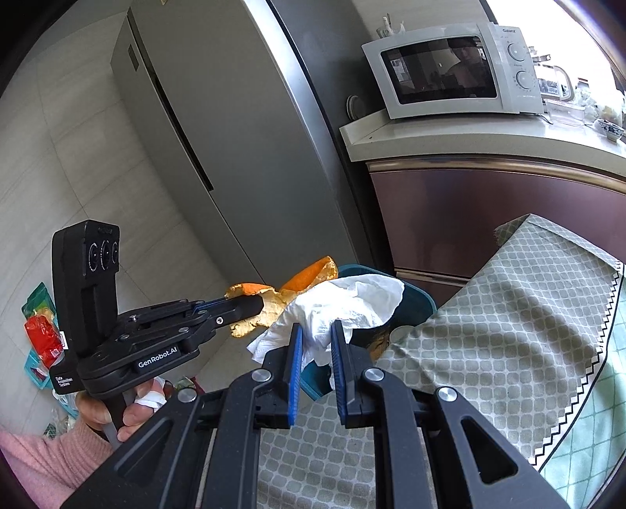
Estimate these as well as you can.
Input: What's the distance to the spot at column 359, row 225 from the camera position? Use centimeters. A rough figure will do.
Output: 59 centimeters
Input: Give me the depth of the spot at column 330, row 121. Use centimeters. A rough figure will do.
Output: 46 centimeters
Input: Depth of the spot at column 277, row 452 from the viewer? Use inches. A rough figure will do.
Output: 6 inches
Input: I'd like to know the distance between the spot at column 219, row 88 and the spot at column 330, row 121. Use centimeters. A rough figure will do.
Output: 29 centimeters
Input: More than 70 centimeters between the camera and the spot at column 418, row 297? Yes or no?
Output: no
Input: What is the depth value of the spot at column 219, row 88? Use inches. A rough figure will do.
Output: 17 inches
